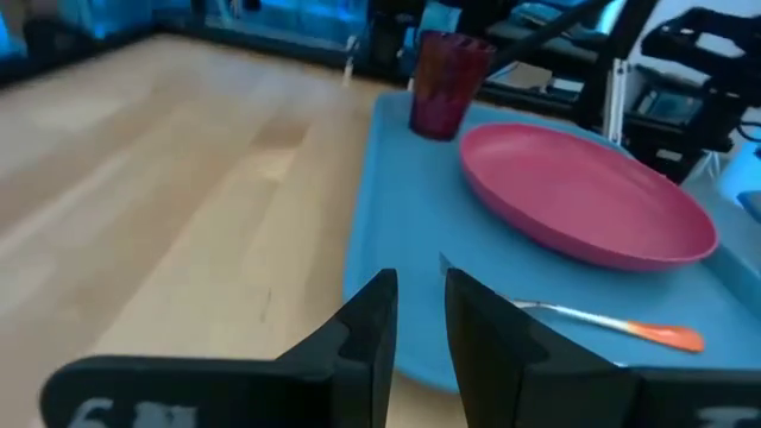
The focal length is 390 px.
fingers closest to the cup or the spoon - the spoon
